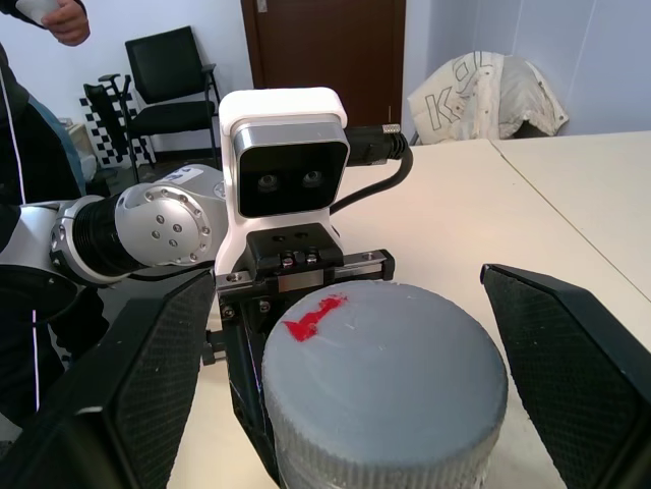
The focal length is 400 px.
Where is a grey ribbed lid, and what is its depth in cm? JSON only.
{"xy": [388, 399], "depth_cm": 7.2}
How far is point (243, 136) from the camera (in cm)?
13.3
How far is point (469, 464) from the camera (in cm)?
6.6
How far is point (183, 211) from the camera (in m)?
0.236
